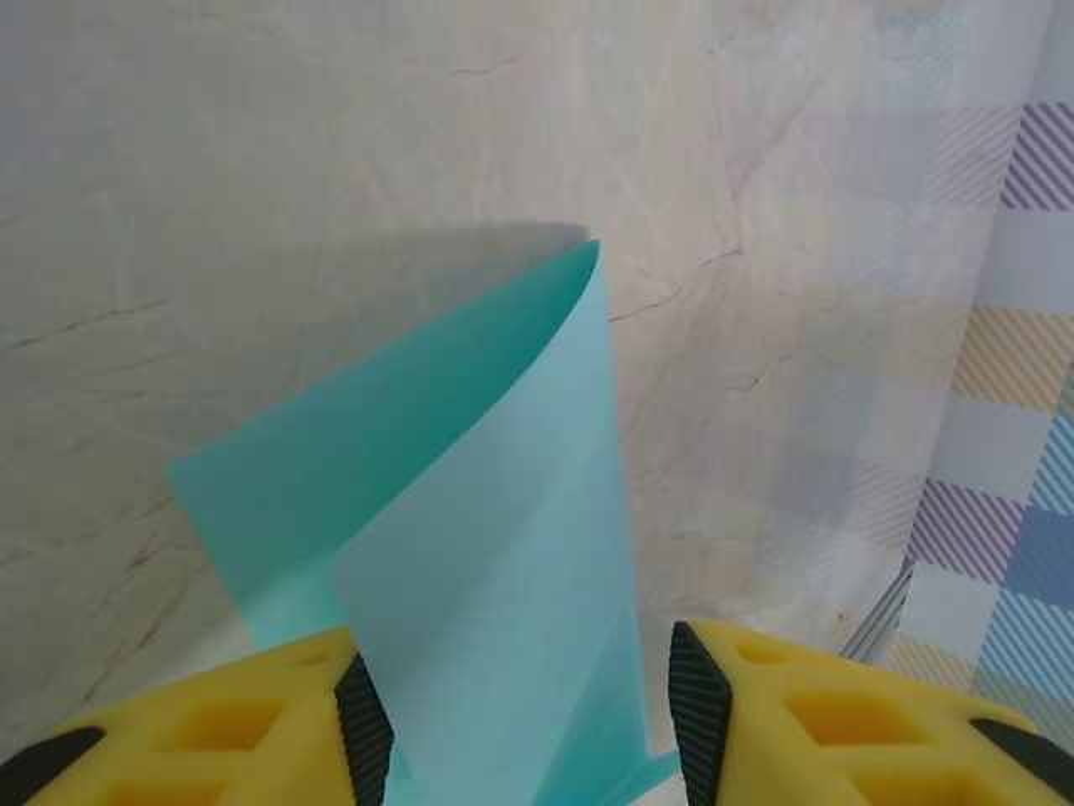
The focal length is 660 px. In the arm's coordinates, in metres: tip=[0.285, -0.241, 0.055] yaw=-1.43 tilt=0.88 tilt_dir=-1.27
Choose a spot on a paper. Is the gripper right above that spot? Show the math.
Paper: at (487, 554)
Where the gripper would land: (428, 596)
Error right in the picture ≈ 0.019 m
Error up in the picture ≈ -0.003 m
Picture right, in the arm's axes = (cos(yaw), sin(yaw)) = (cos(-1.43), sin(-1.43)) = (0.140, -0.990)
Picture up, in the arm's axes = (-sin(yaw), cos(yaw)) = (0.990, 0.140)
Move = error right × picture right + error up × picture up = 0.019 × (0.140, -0.990) + (-0.003) × (0.990, 0.140) = (0.000, -0.019) m
Goal = tip + move = (0.285, -0.241) + (0.000, -0.019) = (0.285, -0.260) m
Distance to move = √(0.000² + (-0.019)²) = 0.019 m
Lined up (within 0.02 m)? 0.019 < 0.02, so yes
